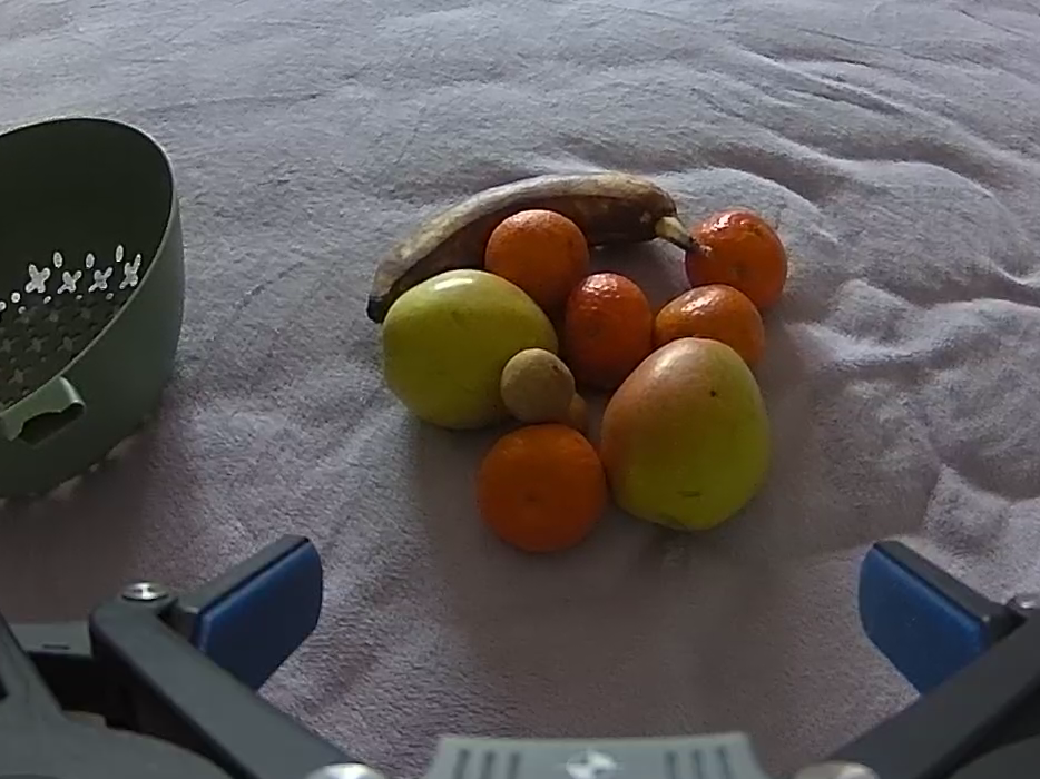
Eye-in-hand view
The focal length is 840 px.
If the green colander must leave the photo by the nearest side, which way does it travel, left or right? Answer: left
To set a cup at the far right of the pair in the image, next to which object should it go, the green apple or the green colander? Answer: the green apple
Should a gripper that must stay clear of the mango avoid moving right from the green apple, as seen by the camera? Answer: yes
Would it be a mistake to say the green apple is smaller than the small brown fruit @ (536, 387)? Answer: yes
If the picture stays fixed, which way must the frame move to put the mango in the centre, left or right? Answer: right
